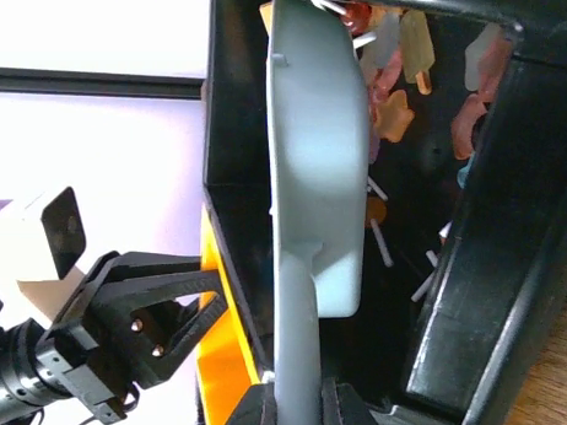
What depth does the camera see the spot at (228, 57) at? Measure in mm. 235mm
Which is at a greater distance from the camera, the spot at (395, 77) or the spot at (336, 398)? the spot at (395, 77)
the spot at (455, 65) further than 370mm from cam no
